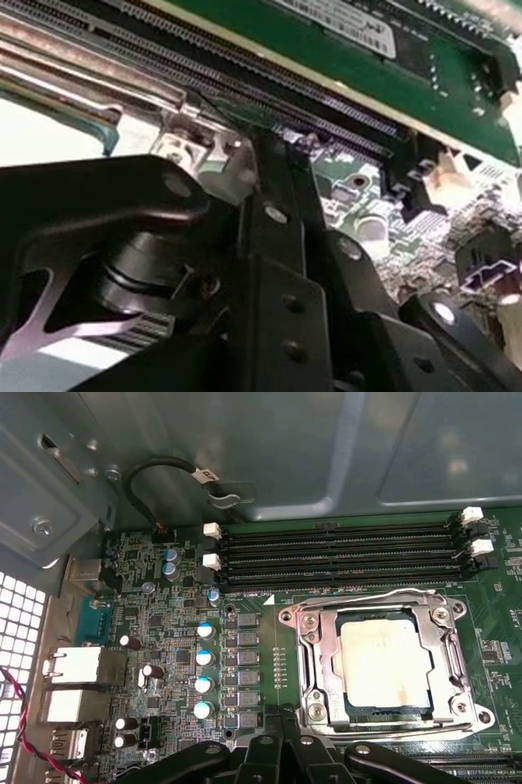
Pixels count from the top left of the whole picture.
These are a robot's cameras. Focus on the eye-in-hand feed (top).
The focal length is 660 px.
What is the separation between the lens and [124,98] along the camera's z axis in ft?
0.48

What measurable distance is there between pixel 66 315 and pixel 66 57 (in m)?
0.06

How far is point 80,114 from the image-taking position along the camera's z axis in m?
0.15

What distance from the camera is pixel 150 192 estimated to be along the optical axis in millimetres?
108

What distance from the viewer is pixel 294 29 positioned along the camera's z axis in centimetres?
10.2

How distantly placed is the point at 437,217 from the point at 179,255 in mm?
63

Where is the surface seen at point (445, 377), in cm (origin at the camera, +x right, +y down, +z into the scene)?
(2.5, 2.4, 9.0)

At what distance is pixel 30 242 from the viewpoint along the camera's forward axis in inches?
3.33

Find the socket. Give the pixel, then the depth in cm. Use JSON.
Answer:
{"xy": [239, 146], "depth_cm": 14.8}

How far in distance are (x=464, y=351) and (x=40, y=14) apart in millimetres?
100

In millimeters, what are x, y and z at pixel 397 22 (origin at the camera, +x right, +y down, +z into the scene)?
(24, -31, 120)

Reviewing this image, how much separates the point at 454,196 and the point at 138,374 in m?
0.09

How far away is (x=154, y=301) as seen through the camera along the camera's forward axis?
0.373 ft

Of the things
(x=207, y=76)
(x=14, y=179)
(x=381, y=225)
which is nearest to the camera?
(x=14, y=179)

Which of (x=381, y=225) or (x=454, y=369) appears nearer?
(x=454, y=369)

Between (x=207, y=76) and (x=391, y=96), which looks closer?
(x=391, y=96)

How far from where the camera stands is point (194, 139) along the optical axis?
0.494 ft

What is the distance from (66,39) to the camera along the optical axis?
13.3cm
